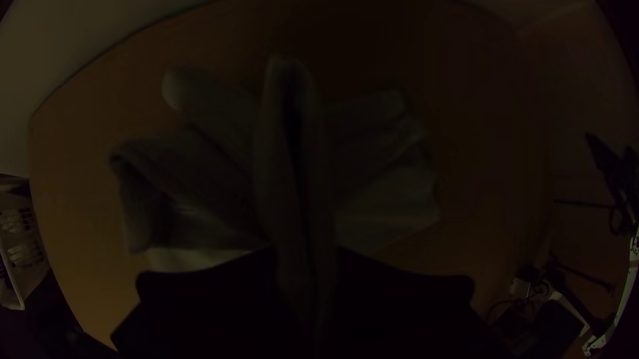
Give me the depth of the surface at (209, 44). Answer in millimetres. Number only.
223

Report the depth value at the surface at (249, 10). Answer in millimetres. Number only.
222

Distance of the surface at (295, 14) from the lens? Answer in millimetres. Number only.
222

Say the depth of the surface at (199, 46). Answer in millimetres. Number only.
222

